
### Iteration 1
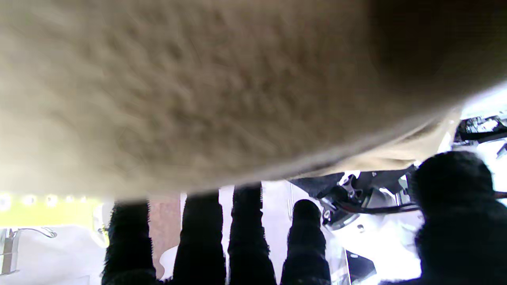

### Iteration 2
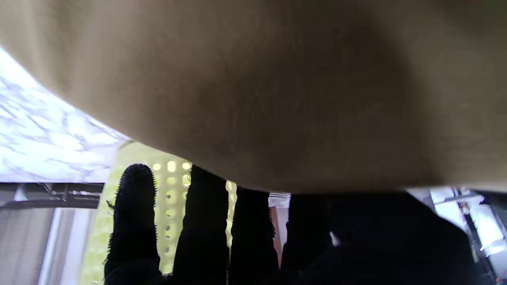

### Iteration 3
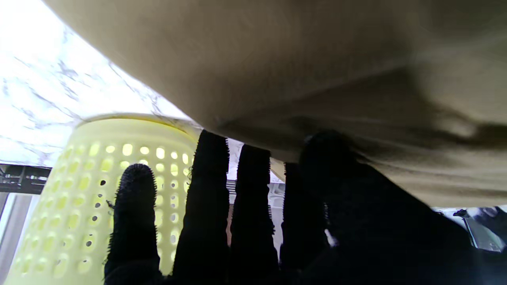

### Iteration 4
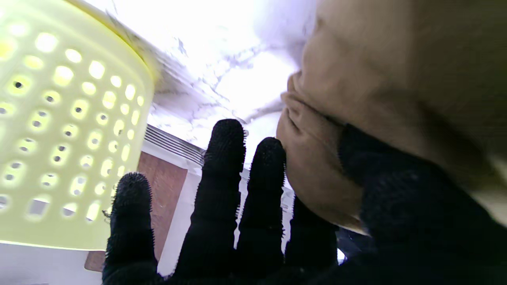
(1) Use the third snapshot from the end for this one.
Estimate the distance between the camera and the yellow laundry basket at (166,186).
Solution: Approximately 24 cm.
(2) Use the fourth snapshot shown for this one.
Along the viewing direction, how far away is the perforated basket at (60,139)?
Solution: Roughly 15 cm from the viewpoint.
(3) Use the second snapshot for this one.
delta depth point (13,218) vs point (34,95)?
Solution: It's 18 cm farther away.
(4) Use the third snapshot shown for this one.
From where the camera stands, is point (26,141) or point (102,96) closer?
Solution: Point (102,96) is nearer the lens.
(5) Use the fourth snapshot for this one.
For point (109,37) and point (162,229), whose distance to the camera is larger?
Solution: Point (162,229) is the more distant one.
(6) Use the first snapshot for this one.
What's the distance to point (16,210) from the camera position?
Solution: Depth: 19 cm.
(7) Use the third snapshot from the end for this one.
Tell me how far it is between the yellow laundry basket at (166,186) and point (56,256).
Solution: Estimated: 32 cm.
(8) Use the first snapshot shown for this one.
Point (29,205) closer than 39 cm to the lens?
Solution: Yes
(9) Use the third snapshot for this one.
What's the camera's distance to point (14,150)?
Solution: Depth: 30 cm.
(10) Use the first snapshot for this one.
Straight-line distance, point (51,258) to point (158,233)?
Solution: 20 cm
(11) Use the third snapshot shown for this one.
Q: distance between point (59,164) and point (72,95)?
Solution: Around 8 cm, point to point.
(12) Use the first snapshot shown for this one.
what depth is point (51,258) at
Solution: That's 39 cm.
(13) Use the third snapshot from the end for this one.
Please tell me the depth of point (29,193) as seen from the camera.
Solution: Looks like 38 cm.
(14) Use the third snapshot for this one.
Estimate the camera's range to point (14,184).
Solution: 37 cm from the camera.
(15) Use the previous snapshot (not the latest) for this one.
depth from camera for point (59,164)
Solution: 23 cm from the camera.
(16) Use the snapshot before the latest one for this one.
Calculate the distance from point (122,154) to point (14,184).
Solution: Just about 32 cm.
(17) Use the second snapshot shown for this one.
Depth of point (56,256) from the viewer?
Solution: I'd say 38 cm.
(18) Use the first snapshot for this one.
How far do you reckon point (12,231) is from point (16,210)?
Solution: Looks like 29 cm.
